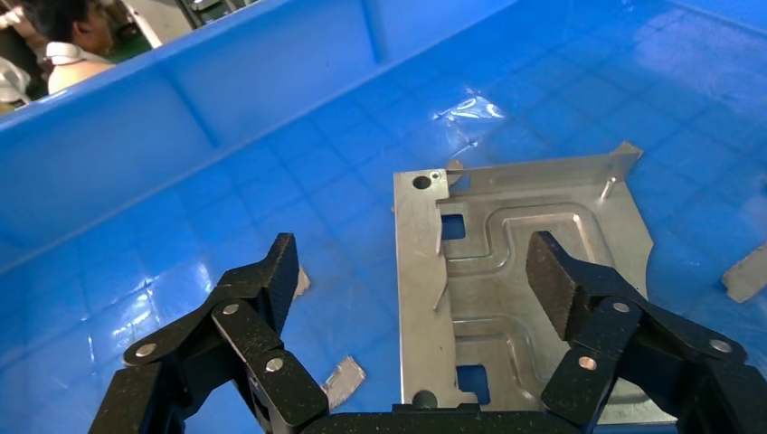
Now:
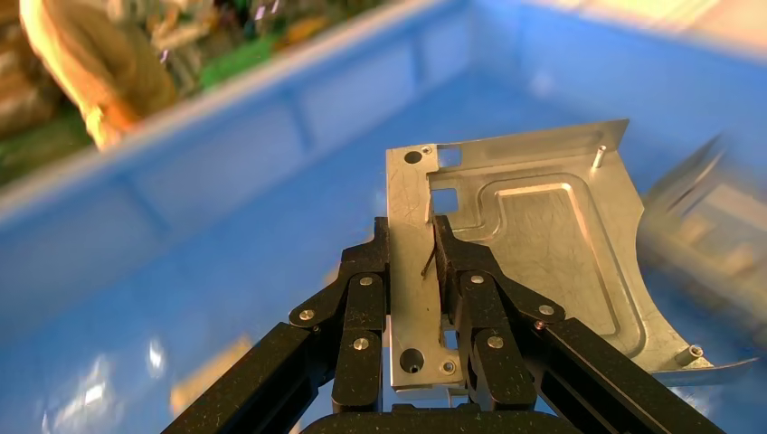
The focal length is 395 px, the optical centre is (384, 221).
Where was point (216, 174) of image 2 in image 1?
[272, 81]
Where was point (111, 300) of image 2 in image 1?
[157, 216]
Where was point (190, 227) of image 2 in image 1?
[241, 142]
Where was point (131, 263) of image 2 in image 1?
[178, 178]
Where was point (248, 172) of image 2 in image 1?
[308, 81]
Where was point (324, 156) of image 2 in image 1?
[394, 71]
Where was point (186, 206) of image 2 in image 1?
[238, 116]
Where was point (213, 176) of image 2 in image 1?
[268, 83]
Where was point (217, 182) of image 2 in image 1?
[273, 90]
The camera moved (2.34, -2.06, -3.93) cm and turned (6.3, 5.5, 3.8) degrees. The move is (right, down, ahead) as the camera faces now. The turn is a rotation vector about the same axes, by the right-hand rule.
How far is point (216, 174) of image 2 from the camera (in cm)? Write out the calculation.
Match in image 1: (272, 81)
Lens distortion: small
Without the rotation = (272, 81) rotated by (-6.3, -5.5, -3.8) degrees = (226, 133)
Parallax in y = 133 − 174 = -41 px
Pixels from centre = 133 − 221 = -88 px
Depth = (focal length × move down − pixels from centre × move ahead) ÷ parallax = (395 × (-2.06) − (-88) × (-3.93)) ÷ (-41) = (-813.7 − 345.84) ÷ (-41) = -1159.54 ÷ (-41) = 28.3 cm
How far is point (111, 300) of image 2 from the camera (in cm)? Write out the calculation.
Match in image 1: (157, 216)
Lens distortion: small
Without the rotation = (157, 216) rotated by (-6.3, -5.5, -3.8) degrees = (103, 278)
Parallax in y = 278 − 300 = -22 px
Pixels from centre = 278 − 221 = 57 px
Depth = (focal length × move down − pixels from centre × move ahead) ÷ parallax = (395 × (-2.06) − 57 × (-3.93)) ÷ (-22) = (-813.7 − (-224.01)) ÷ (-22) = -589.69 ÷ (-22) = 26.8 cm
